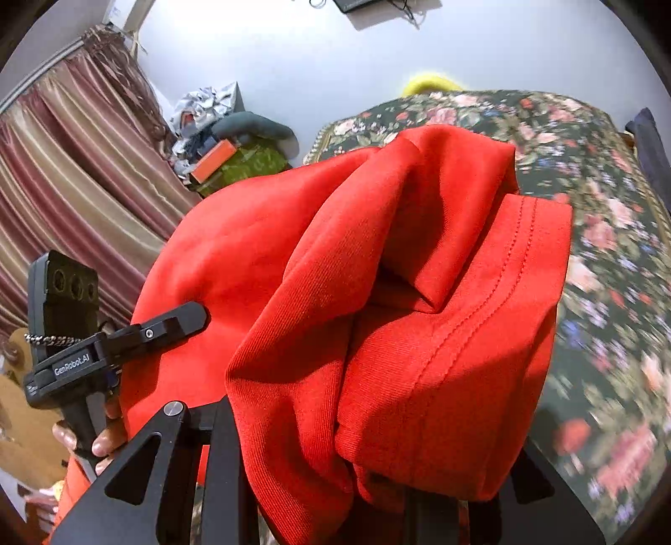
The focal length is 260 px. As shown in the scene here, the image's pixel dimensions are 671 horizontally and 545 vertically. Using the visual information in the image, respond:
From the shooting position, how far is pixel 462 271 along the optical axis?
3.35 inches

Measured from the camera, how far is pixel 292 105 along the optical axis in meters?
1.281

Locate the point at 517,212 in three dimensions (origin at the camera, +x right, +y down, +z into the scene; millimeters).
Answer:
(74, -25, 78)

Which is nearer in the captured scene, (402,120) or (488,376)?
(488,376)

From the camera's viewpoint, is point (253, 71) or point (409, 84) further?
point (253, 71)

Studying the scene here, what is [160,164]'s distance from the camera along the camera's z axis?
1.346 metres

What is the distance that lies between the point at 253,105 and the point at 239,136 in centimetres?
31.5

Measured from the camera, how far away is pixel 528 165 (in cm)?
23.8

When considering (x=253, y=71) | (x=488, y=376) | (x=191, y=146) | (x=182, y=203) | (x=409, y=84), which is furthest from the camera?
(x=182, y=203)

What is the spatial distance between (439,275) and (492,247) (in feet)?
0.080

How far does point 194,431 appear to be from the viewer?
0.070m

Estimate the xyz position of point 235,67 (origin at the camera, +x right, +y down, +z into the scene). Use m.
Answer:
(-0.556, -1.272, 1.111)

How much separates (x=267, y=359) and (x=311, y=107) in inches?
61.26

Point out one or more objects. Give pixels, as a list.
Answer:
- red garment (420,292)
- striped curtain (63,167)
- floral bed cover (608,208)

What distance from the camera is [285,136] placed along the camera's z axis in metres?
1.465

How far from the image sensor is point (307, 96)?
3.930 feet

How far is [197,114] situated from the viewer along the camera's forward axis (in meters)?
1.181

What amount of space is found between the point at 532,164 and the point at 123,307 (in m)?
1.791
